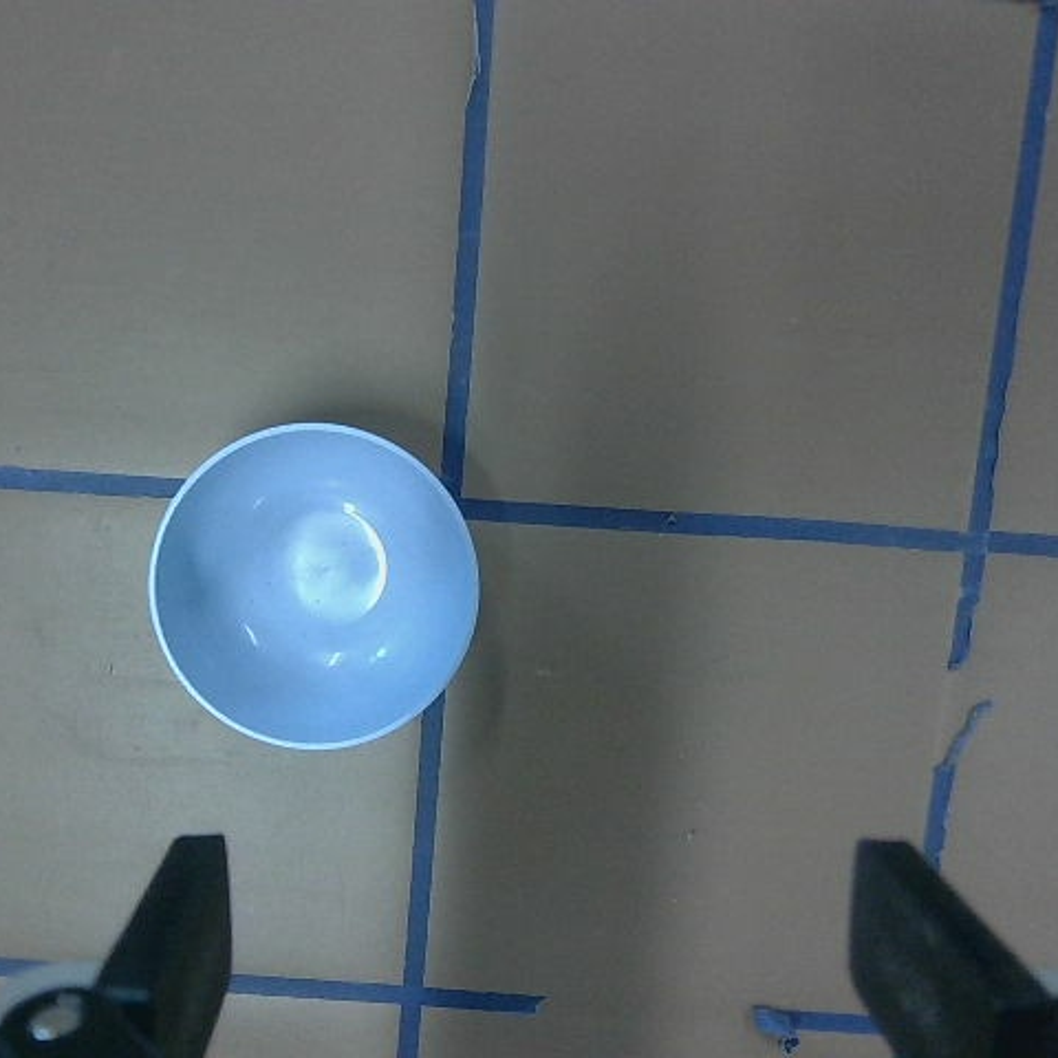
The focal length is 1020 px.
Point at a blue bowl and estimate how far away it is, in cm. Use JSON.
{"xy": [311, 578], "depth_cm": 47.0}
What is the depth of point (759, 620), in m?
0.473
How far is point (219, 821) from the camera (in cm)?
49.5
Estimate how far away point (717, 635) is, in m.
0.475
